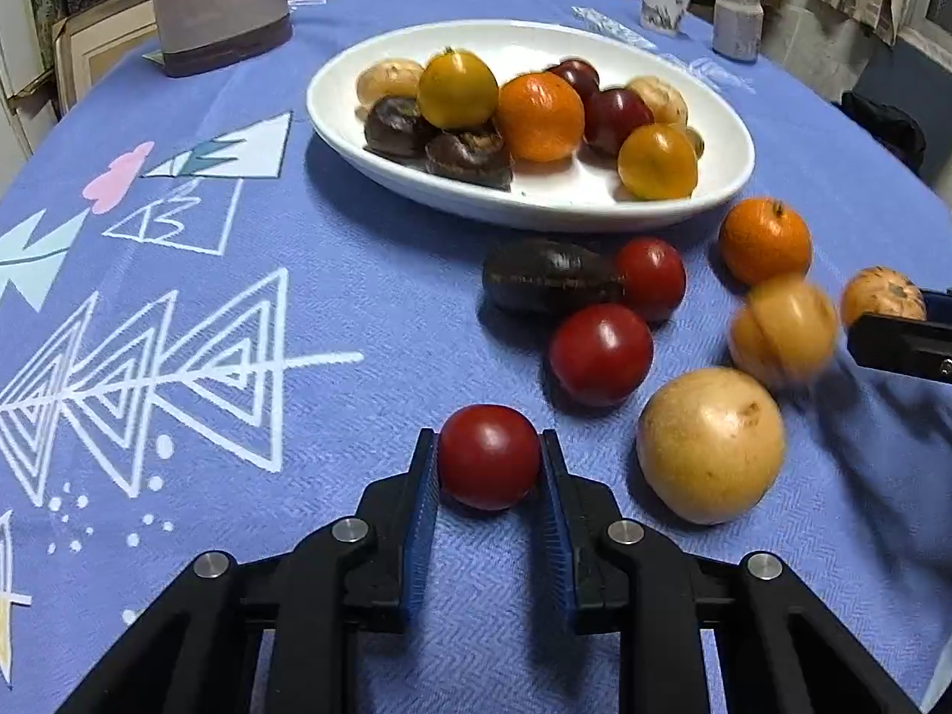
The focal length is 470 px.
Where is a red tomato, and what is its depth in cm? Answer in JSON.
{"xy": [488, 465], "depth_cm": 10.8}
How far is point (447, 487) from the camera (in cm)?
11.3
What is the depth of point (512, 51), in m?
0.316
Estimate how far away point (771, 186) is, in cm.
25.7
